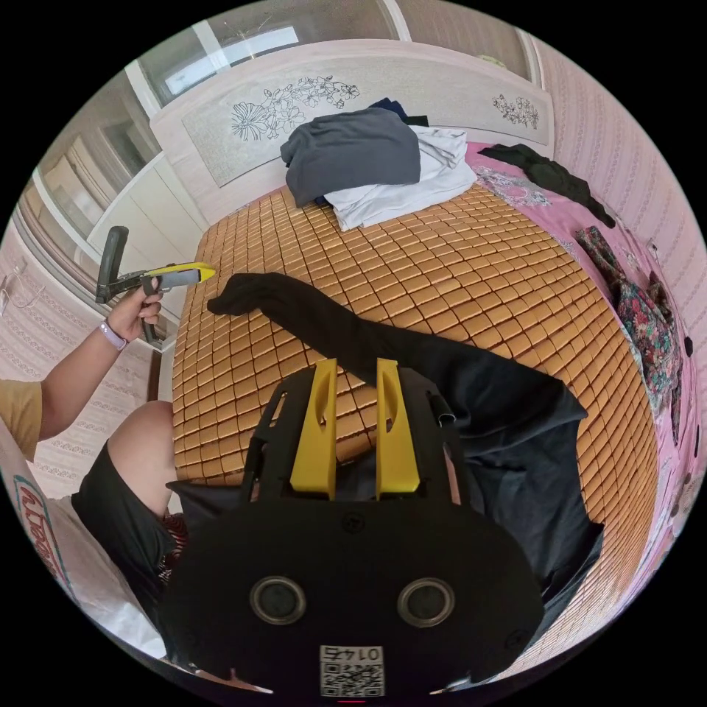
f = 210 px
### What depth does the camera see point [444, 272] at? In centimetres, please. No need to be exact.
around 30 centimetres

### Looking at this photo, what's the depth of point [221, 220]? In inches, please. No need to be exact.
around 24 inches

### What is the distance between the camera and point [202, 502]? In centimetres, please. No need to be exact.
around 22 centimetres

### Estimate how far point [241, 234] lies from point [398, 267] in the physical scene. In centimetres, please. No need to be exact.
around 49 centimetres

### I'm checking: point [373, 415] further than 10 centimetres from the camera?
yes

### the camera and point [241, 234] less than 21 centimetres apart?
no

